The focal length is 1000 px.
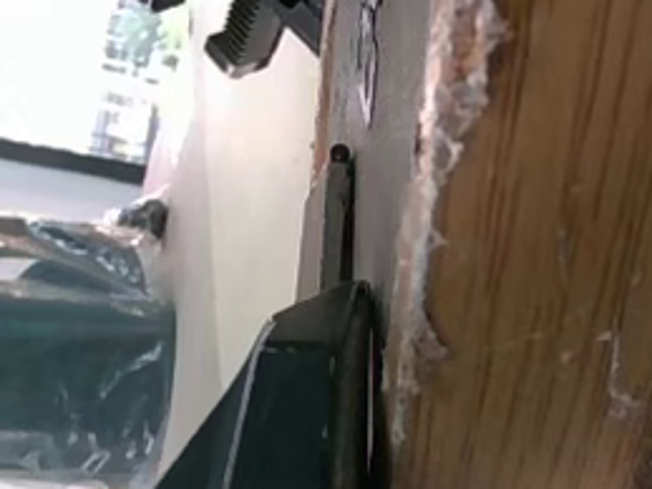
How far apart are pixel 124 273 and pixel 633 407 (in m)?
0.391

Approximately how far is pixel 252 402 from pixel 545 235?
0.025 metres

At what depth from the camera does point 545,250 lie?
73 mm

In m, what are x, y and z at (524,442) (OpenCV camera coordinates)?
(0.017, 0.017, 0.082)

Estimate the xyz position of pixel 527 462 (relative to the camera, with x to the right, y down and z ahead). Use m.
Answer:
(0.017, 0.019, 0.083)

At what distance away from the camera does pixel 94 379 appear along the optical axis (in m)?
0.423

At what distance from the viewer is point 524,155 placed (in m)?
0.069

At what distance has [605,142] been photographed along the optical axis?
69 mm

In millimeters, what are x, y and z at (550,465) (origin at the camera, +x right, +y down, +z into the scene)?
(19, 19, 84)

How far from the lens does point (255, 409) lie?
2.91 inches

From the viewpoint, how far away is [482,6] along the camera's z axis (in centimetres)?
6.6

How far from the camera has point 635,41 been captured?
2.61 inches

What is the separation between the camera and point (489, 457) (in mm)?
82

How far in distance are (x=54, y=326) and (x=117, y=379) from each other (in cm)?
3.4

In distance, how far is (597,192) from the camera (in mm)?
71
